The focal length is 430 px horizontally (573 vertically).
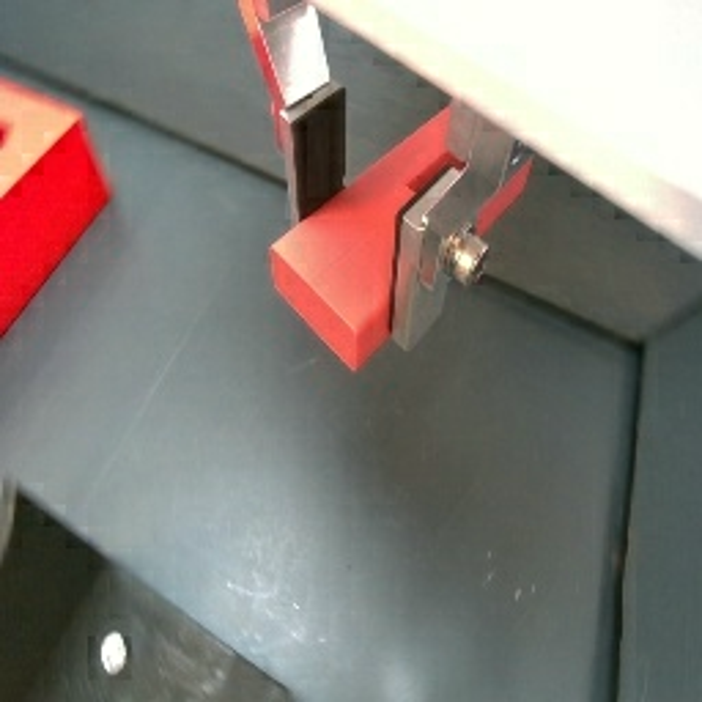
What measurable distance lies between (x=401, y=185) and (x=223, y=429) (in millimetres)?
142

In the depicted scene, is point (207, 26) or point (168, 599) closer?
point (168, 599)

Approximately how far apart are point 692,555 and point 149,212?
0.343 m

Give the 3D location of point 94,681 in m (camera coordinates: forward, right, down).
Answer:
(0.177, -0.104, 0.104)

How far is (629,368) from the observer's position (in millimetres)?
249

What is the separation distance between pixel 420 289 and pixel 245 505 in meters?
0.141

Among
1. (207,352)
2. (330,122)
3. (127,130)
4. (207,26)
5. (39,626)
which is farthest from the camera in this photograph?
(127,130)

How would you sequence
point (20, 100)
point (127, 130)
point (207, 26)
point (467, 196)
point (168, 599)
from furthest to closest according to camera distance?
point (127, 130) → point (207, 26) → point (20, 100) → point (168, 599) → point (467, 196)

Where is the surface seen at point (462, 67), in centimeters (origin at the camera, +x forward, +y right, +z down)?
(7.2, 2.0, -3.6)

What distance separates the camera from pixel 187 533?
0.211m

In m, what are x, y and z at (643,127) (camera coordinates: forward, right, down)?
(0.056, 0.040, -0.022)

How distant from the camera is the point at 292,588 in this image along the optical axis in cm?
20.0

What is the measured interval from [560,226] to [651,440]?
0.100 meters

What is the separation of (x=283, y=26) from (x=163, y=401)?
0.175m

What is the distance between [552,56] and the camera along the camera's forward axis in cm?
6.2

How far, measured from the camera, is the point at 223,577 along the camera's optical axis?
0.202 m

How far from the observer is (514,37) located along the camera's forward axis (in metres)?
0.066

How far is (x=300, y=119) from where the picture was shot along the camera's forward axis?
125 millimetres

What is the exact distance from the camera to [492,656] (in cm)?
18.8

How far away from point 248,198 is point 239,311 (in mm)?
77

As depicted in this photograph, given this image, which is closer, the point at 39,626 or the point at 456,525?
the point at 39,626

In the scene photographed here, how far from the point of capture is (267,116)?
0.999 feet

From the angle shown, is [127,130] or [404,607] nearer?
[404,607]
